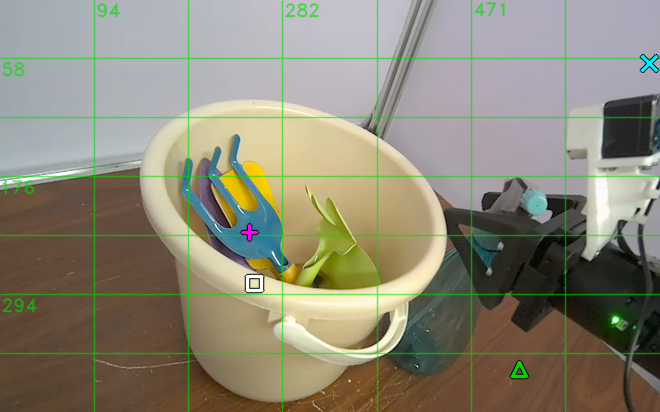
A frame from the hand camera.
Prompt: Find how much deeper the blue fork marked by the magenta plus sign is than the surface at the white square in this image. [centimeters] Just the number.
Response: 10

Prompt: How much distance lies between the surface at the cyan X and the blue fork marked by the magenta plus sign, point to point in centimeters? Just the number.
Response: 55

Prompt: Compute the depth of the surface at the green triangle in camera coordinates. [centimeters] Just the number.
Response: 44

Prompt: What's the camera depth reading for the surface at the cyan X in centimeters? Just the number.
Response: 48

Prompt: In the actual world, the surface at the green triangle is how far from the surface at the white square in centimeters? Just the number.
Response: 39

